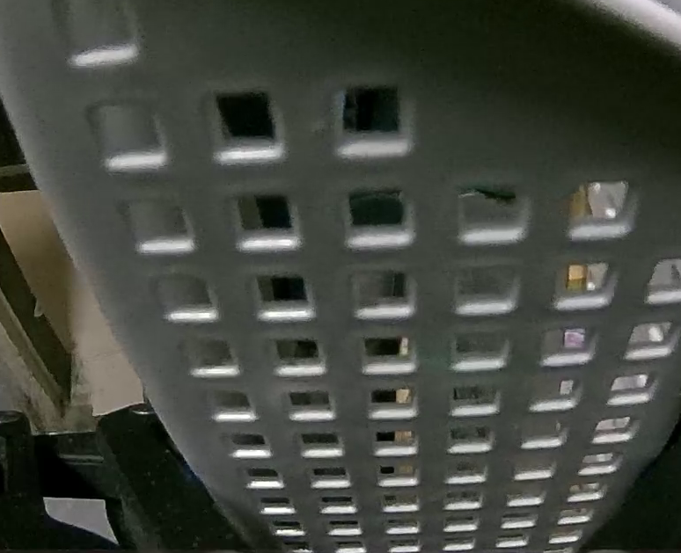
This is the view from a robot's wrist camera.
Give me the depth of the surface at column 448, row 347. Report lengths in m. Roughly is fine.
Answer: The depth is 0.07 m.
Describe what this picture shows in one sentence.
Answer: A close-up of a grey surface full of rows of square holes, with black gripper parts at the lower left and blurry items showing through some of the openings.
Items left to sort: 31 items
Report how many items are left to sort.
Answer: 31 items
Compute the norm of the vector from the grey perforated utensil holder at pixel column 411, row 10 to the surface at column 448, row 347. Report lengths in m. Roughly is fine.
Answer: They're about 0.04 m apart.
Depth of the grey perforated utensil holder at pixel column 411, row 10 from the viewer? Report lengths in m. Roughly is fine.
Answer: Close to 0.04 m.
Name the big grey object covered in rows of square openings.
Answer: A perforated basket or holder
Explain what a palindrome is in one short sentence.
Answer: A palindrome is a word or phrase that reads the same forwards and backwards.
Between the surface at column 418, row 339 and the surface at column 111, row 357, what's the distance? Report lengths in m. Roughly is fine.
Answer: approx 1.24 m
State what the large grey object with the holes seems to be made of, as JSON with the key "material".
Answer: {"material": "plastic"}
